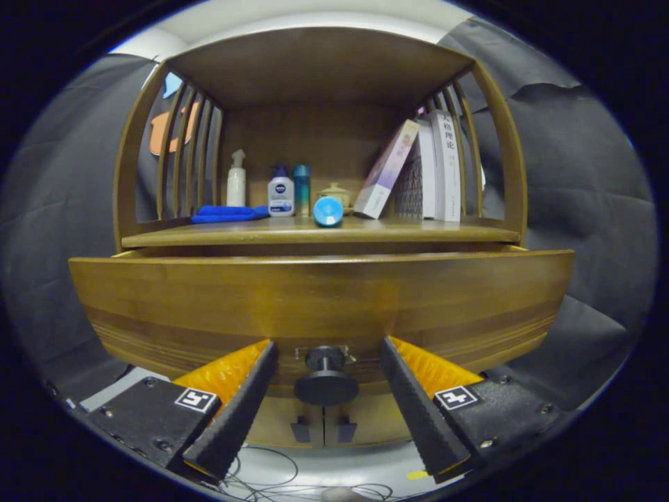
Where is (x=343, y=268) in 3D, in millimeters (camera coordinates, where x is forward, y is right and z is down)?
(129, 5, 12)

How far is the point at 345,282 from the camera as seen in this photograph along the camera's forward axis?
0.429ft

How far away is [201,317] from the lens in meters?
0.131

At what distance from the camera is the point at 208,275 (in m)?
0.124

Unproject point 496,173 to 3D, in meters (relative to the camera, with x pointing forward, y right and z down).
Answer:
(0.674, 0.658, -0.359)

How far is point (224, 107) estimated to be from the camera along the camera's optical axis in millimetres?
420

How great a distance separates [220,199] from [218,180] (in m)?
0.061

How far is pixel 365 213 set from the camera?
0.365 m

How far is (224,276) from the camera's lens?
0.125m

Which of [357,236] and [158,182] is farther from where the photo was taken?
[158,182]

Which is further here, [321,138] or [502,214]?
[502,214]

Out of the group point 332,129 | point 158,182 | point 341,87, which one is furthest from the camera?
point 332,129

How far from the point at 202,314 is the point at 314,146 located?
20.26 inches

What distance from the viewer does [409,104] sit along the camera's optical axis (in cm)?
45.2

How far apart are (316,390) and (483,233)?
23.9 cm

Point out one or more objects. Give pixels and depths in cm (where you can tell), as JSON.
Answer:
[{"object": "blue cylinder", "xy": [327, 210], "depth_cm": 23.0}, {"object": "dark knob", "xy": [325, 376]}, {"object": "wooden cabinet", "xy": [323, 139], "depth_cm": 50.1}, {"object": "blue cloth", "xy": [225, 213], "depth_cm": 37.8}]

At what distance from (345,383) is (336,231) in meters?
0.142

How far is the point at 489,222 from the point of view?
0.916 feet
